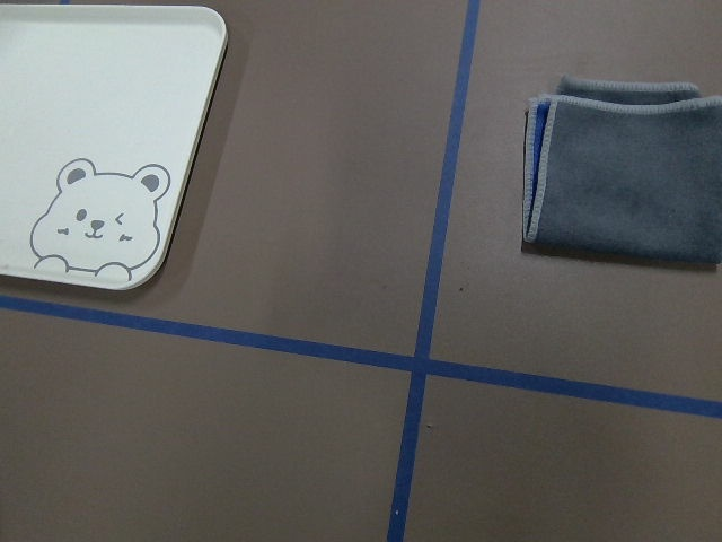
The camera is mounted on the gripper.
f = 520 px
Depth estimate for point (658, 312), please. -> Approximately 341 mm
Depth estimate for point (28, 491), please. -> Approximately 366 mm
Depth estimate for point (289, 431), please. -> Approximately 352 mm
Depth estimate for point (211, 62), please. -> Approximately 460 mm
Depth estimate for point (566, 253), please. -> Approximately 362 mm
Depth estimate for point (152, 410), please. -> Approximately 371 mm
